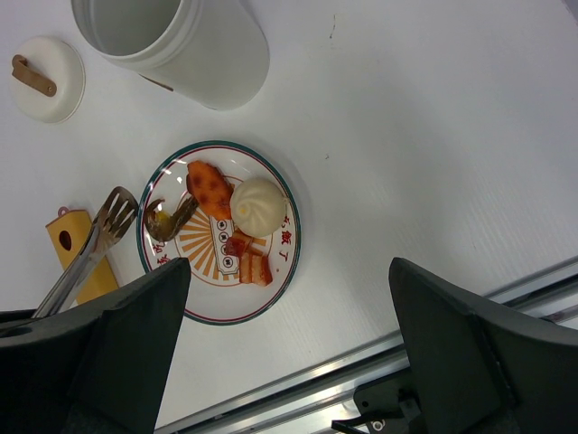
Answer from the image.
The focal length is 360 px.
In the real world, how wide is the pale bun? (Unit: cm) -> 6.0 cm.
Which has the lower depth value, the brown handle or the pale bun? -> The pale bun.
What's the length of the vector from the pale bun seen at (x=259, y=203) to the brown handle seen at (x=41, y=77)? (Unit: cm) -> 33.2 cm.
